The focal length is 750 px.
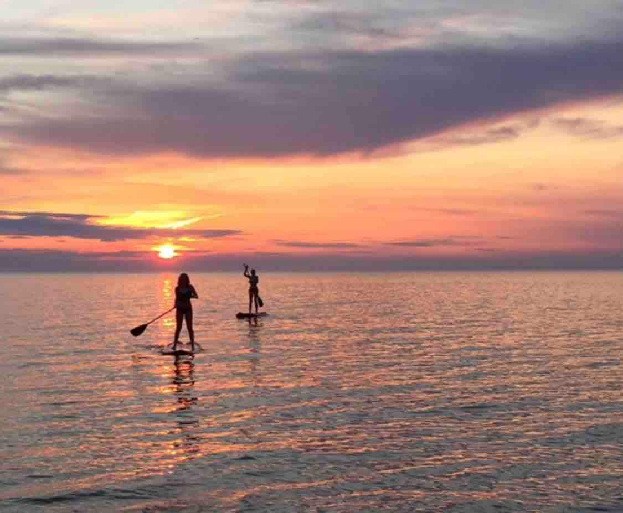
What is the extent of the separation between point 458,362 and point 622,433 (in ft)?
43.5

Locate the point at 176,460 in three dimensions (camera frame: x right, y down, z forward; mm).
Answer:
(-2727, 4141, 15156)

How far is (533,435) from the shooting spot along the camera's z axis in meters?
17.3

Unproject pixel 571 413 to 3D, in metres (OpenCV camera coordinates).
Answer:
(6.93, 4.19, 19.91)

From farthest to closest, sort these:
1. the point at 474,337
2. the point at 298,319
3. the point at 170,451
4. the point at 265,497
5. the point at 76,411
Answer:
the point at 298,319
the point at 474,337
the point at 76,411
the point at 170,451
the point at 265,497

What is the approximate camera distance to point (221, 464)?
14961 mm

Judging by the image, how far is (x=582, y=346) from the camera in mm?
38312

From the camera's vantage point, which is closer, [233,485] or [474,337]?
[233,485]

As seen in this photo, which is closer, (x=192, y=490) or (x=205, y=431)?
(x=192, y=490)

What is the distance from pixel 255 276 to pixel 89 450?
38.1 meters

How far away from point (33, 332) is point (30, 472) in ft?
115

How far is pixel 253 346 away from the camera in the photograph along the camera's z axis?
37156mm

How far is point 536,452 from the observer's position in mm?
15719

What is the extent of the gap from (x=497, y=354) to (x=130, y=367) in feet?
53.9

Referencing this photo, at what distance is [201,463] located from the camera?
49.2 feet

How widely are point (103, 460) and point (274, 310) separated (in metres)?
57.6

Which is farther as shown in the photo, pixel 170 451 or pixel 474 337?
pixel 474 337

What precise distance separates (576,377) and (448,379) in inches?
186

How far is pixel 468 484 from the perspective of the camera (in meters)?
13.6

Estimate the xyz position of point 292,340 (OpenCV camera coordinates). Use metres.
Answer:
(-1.08, 4.65, 41.56)

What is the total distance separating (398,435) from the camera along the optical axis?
17.2 m

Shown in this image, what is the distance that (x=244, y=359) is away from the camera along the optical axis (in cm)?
3153

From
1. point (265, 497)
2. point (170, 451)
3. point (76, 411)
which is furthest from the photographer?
point (76, 411)
